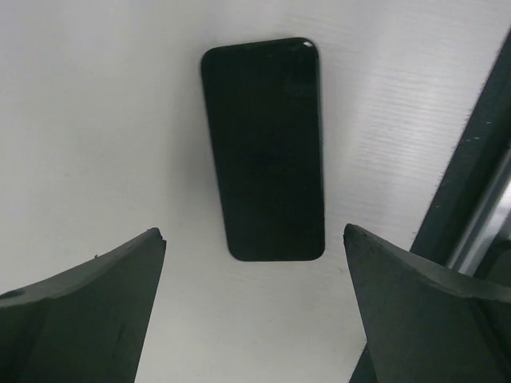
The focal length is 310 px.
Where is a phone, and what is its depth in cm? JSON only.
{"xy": [261, 85], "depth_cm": 18.6}
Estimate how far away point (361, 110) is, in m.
0.188
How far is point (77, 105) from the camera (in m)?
0.209
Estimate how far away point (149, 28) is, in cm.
18.6
